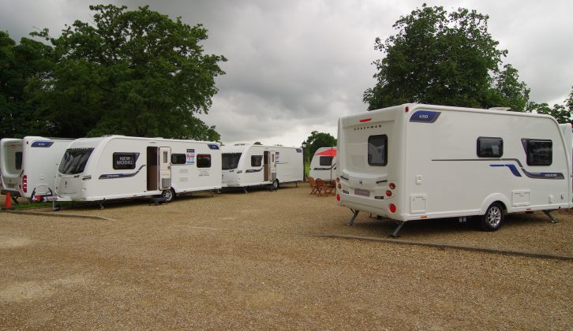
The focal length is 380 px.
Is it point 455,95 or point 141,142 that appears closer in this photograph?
point 141,142

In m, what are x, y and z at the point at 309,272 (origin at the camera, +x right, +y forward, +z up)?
(0.33, 5.41, -1.52)

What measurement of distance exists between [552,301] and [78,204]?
48.7 ft

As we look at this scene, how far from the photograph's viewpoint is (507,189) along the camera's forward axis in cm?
820

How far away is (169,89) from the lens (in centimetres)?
2086

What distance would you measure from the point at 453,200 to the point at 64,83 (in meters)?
20.9

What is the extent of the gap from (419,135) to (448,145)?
0.76 m

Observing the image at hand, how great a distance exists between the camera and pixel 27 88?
75.2ft

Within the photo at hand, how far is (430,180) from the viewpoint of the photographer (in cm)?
735

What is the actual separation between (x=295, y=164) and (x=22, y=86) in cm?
2084

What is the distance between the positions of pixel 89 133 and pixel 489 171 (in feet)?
65.5

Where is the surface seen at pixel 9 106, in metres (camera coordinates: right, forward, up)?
(-18.72, 25.77, 3.98)

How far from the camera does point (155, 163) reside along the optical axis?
14641 millimetres

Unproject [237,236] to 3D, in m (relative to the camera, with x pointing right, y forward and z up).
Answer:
(-1.03, 8.05, -1.49)

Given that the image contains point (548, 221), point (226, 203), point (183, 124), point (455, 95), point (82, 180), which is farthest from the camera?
point (183, 124)

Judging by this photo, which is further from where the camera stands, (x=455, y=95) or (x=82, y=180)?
(x=455, y=95)

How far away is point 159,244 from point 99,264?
1461mm

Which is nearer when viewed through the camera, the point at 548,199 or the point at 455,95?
the point at 548,199

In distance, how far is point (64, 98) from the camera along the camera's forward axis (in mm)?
21297

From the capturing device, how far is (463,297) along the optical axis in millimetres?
4418

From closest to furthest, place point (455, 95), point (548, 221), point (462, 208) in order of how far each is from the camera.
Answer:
1. point (462, 208)
2. point (548, 221)
3. point (455, 95)

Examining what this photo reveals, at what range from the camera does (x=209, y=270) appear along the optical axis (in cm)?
554

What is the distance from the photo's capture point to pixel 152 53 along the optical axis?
72.8ft
